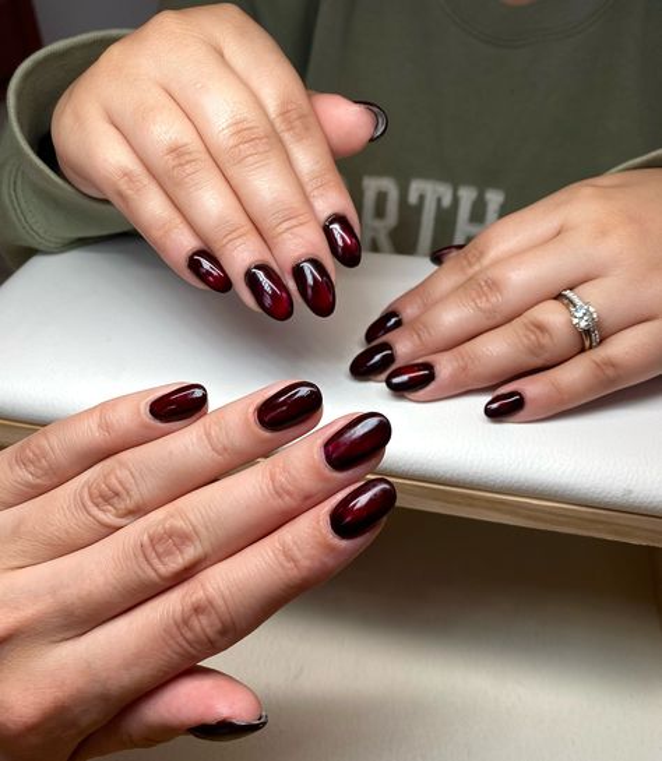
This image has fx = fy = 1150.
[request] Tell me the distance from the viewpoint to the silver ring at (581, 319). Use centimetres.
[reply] approximately 32.9cm
